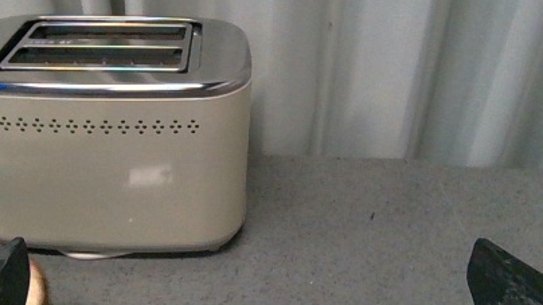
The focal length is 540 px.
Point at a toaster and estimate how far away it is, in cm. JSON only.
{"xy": [105, 125], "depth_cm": 41.2}
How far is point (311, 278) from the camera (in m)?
0.472
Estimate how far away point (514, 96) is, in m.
0.582
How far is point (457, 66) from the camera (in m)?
0.605
